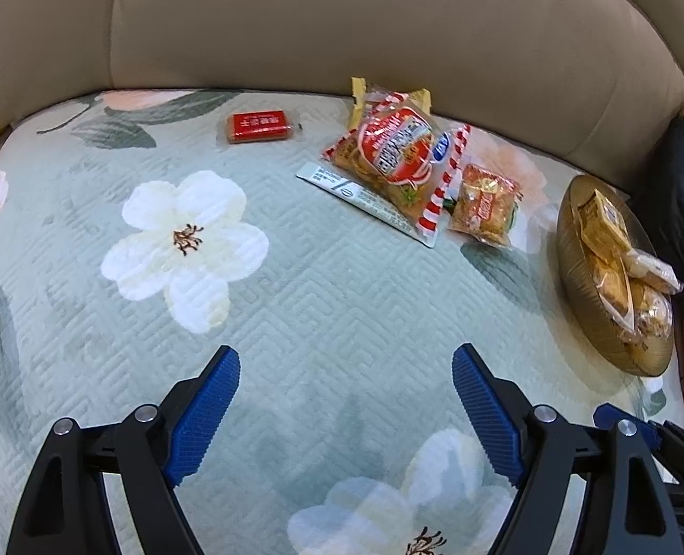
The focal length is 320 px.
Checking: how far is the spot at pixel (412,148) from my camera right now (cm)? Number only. 24.7
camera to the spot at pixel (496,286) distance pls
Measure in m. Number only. 0.278
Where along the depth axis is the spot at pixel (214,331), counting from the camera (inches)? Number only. 8.0
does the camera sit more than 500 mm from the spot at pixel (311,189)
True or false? false
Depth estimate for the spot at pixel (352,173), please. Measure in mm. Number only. 287
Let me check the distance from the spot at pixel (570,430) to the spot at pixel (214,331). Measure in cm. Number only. 20.4
